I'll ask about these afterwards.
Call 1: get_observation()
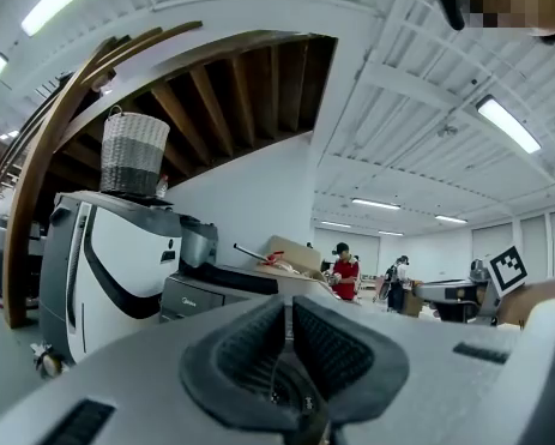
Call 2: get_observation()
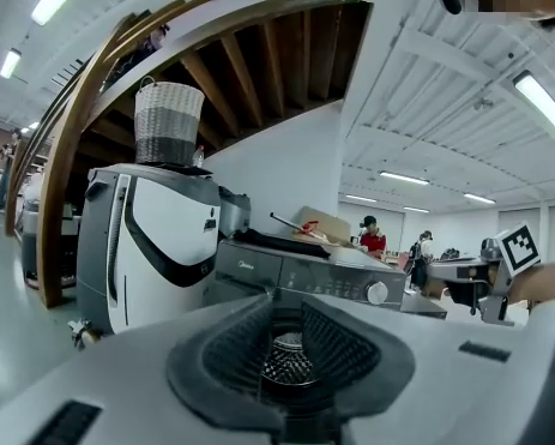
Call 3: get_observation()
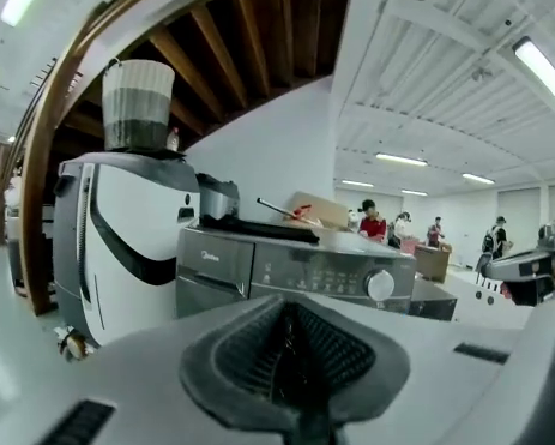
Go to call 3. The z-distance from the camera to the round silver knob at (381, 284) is 0.35 m.
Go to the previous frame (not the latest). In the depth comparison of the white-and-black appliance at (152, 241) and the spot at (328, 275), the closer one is the spot at (328, 275).
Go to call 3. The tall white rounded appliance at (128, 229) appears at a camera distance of 0.57 m.
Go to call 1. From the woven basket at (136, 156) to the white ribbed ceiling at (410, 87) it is 2.05 m.
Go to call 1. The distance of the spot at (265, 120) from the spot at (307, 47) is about 0.85 m.
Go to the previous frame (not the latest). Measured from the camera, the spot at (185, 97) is 0.75 m away.
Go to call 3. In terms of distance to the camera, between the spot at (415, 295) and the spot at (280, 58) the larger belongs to the spot at (280, 58).
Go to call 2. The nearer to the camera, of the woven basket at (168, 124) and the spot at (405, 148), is the woven basket at (168, 124).
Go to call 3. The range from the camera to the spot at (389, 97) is 1.95 m.
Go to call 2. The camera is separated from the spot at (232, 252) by 0.54 m.
